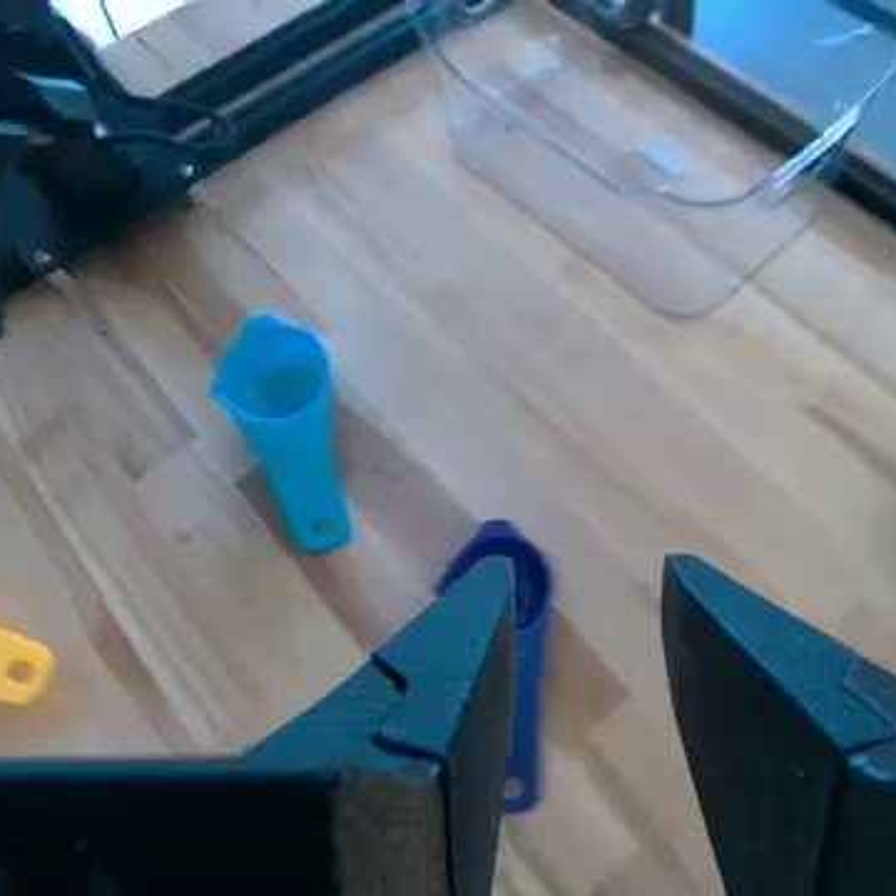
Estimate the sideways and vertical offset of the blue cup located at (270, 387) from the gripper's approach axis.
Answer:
left 6.2 inches and down 3.0 inches
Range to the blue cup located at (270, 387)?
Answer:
about 18.7 inches
